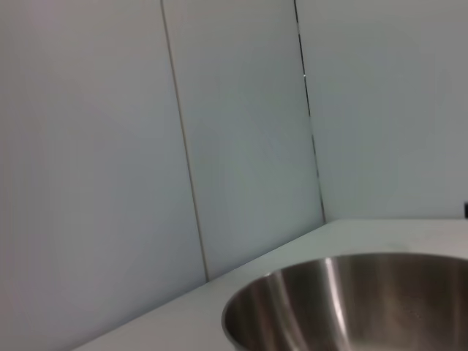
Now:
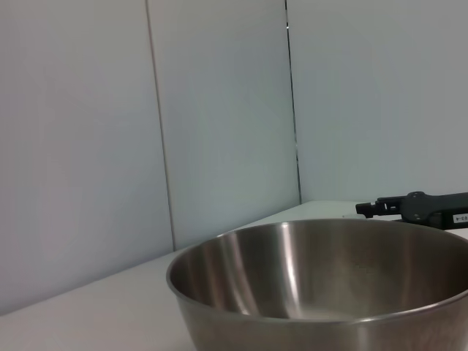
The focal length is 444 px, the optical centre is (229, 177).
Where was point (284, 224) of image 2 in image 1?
[328, 260]
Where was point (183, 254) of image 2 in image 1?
[235, 298]
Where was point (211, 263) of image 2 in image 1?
[260, 304]
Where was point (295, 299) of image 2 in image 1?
[344, 335]
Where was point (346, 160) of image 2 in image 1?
[370, 179]
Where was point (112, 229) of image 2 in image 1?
[148, 262]
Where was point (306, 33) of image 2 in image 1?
[324, 55]
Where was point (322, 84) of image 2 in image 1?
[342, 105]
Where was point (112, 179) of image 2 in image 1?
[147, 213]
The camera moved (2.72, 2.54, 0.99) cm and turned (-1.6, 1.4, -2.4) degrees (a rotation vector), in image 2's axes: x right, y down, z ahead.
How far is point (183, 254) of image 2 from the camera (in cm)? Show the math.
Match in image 1: (235, 298)
Lens distortion: small
Corrected for the turn = (235, 298) rotated by (1.6, -1.4, 2.4) degrees = (219, 285)
Shift in x = 219 − 183 = 36 px
Pixels from centre = 219 − 229 = -10 px
Depth = (focal length × move right − pixels from centre × move ahead) ÷ shift = (444 × 2.72 − (-10) × 0.99) ÷ 36 = (1207.68 − (-9.9)) ÷ 36 = 1217.58 ÷ 36 = 33.8 cm
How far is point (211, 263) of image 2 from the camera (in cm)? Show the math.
Match in image 1: (260, 304)
Lens distortion: small
Corrected for the turn = (260, 304) rotated by (1.6, -1.4, 2.4) degrees = (244, 291)
Shift in x = 244 − 211 = 33 px
Pixels from centre = 244 − 229 = 15 px
Depth = (focal length × move right − pixels from centre × move ahead) ÷ shift = (444 × 2.72 − 15 × 0.99) ÷ 33 = (1207.68 − 14.85) ÷ 33 = 1192.83 ÷ 33 = 36.1 cm
